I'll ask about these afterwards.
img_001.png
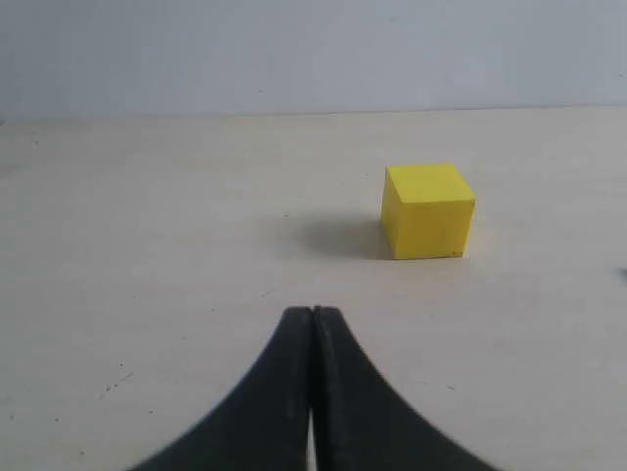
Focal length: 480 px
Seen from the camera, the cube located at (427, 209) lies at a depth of 38 centimeters.
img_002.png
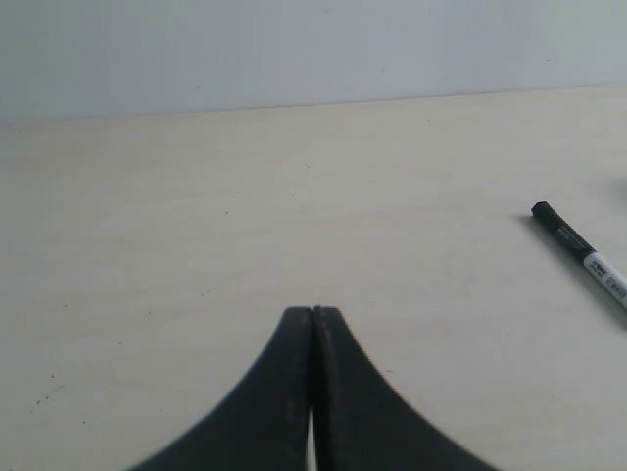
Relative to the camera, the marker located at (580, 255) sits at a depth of 40 centimeters.
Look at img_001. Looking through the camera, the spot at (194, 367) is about 32 centimeters away.
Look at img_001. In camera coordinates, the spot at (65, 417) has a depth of 29 centimeters.
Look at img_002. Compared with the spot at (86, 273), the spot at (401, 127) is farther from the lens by 23 centimeters.
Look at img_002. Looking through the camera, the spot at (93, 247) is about 42 centimeters away.
